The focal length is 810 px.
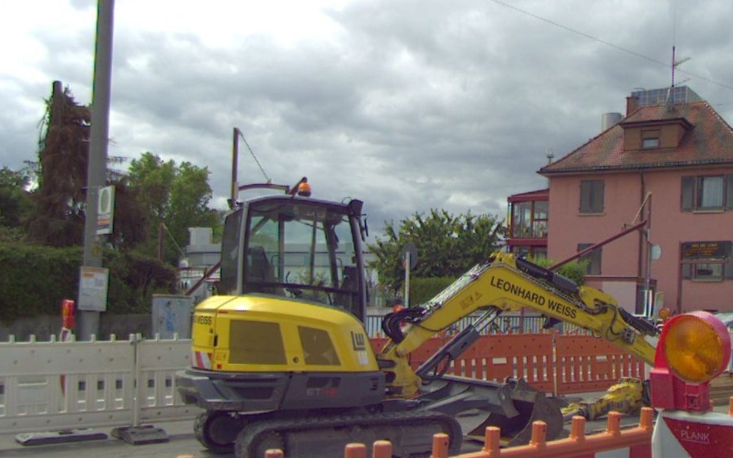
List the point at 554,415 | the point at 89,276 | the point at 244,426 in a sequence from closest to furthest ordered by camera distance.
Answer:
the point at 244,426, the point at 554,415, the point at 89,276

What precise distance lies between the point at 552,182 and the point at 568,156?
139cm

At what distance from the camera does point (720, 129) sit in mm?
35693

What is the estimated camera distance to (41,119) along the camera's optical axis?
19.7 m

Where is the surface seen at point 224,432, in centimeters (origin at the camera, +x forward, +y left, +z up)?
(806, 143, -198)

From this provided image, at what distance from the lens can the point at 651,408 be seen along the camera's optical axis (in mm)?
2426

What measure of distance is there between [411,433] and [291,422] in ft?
4.09

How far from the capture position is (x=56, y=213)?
62.4 feet

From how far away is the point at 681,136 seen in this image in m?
36.5

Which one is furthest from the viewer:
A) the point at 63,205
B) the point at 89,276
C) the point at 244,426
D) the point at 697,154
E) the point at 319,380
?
the point at 697,154

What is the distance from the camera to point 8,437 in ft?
28.5

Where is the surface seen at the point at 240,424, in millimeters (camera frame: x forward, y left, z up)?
(8051, 1266, -1900)

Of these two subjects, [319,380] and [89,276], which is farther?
[89,276]

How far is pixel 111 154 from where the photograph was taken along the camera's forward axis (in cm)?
1998

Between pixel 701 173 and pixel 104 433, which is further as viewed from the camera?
pixel 701 173

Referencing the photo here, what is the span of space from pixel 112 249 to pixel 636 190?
25.9 meters

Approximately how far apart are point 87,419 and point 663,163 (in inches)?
1254

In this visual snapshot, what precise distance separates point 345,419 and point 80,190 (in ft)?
43.9

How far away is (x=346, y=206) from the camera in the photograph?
801 cm

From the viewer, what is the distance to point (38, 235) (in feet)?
62.2

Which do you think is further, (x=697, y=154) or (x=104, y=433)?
(x=697, y=154)

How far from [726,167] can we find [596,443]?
29.4 metres

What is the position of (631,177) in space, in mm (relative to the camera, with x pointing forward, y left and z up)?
(36502, -12058, 2249)
